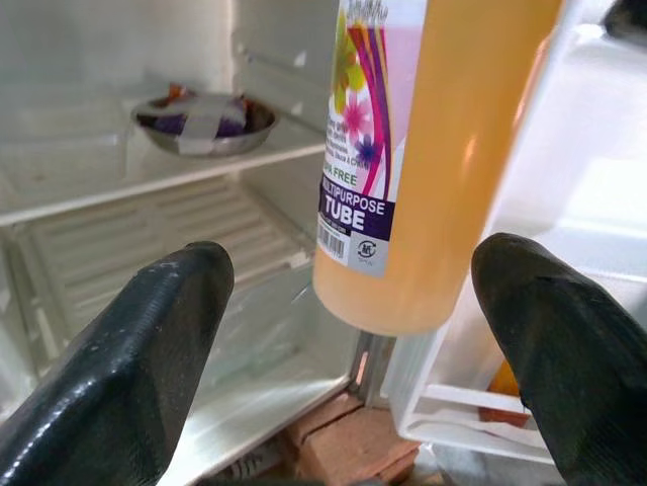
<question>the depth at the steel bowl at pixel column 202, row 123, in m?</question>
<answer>It's about 0.454 meters away.</answer>
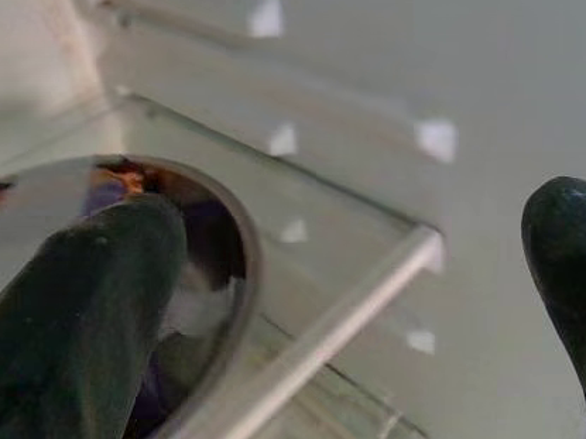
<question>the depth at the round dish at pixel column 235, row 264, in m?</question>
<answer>It's about 0.206 meters away.</answer>
